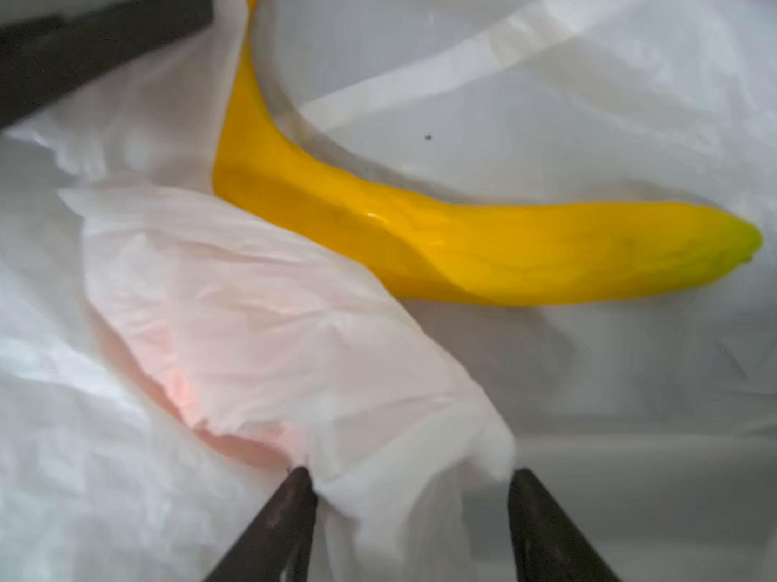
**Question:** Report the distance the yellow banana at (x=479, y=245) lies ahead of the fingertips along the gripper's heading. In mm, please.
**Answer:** 48 mm.

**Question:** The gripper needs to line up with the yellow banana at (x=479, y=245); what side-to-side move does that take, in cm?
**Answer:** Right: 2.2 cm.

